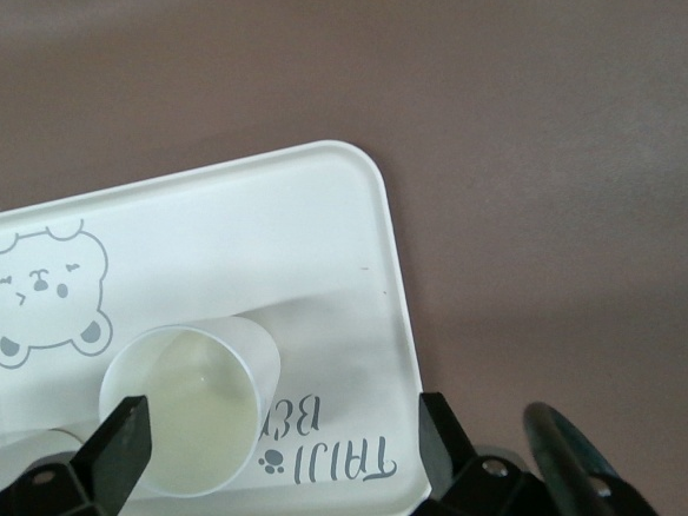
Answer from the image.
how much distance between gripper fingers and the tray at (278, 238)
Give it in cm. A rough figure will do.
13 centimetres.
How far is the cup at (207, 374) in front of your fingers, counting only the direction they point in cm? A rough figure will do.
12 centimetres.
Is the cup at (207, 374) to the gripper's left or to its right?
Left.
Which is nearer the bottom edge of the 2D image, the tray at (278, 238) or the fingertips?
The fingertips are nearer the bottom of the 2D image than the tray at (278, 238).
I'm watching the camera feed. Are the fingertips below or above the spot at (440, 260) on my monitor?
In the photo, the fingertips are below the spot at (440, 260).
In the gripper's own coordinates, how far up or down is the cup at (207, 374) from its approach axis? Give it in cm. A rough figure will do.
The gripper should go 4 centimetres down.
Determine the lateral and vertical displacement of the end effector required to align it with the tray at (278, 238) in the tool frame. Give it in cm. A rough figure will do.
Left 1 centimetre, then up 4 centimetres.
